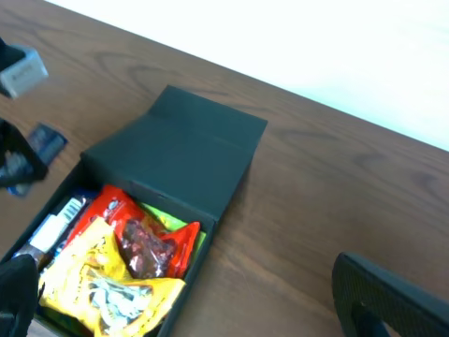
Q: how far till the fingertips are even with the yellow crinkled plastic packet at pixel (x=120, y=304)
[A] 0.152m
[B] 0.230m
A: [A]
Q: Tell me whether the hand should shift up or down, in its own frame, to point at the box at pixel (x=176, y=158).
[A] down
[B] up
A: [A]
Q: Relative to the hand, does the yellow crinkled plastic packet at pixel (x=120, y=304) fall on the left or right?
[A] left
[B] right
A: [A]
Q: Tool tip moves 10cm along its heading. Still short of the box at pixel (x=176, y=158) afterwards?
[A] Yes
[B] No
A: [A]
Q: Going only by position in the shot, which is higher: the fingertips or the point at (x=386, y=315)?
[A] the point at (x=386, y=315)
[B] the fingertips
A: [B]
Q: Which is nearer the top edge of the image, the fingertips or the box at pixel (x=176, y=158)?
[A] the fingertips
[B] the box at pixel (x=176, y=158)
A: [B]
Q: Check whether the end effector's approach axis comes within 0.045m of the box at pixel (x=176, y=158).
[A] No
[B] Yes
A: [A]
